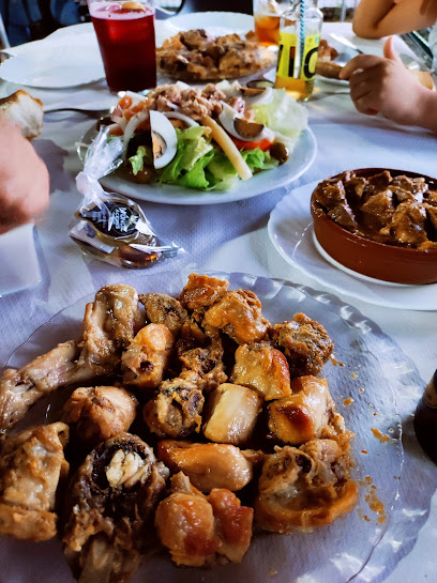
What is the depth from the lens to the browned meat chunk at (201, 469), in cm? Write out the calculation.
Edges: (157, 452), (257, 459)
Physical size across the view: about 5.4 cm
Apparent size = sqrt((257 - 157)^2 + (459 - 452)^2) = 100 px
Focal length: about 480 px
Distance = focal length * physical size / apparent size = 480 * 5.4 / 100 = 25.9 cm
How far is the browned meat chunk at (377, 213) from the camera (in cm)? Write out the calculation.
Edges: (378, 192), (378, 231)
Physical size across the view: about 3.4 cm
Apparent size = 231 - 192 = 39 px
Distance = focal length * physical size / apparent size = 480 * 3.4 / 39 = 41.8 cm
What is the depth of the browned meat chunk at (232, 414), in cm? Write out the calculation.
Edges: (239, 385), (222, 443)
Physical size across the view: about 3.6 cm
Apparent size = sqrt((239 - 222)^2 + (443 - 385)^2) = 60 px
Distance = focal length * physical size / apparent size = 480 * 3.6 / 60 = 28.8 cm
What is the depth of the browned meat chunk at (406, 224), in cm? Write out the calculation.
Edges: (379, 231), (426, 231)
Physical size across the view: about 3.8 cm
Apparent size = 426 - 379 = 47 px
Distance = focal length * physical size / apparent size = 480 * 3.8 / 47 = 38.8 cm
